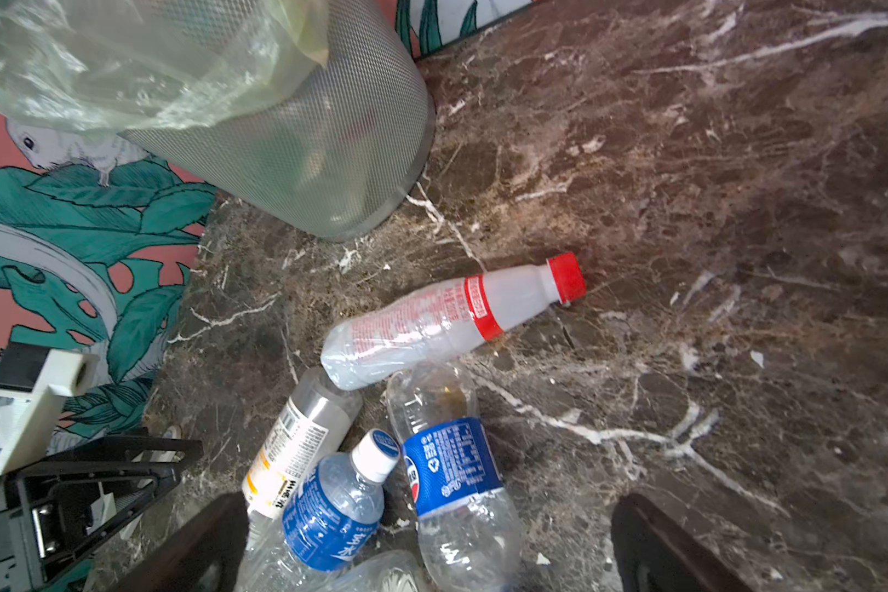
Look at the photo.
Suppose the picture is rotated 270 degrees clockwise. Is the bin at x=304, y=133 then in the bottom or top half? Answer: bottom
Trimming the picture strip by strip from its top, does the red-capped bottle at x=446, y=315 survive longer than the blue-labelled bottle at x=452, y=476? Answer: no
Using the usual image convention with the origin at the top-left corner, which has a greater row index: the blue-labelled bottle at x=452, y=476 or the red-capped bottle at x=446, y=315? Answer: the blue-labelled bottle
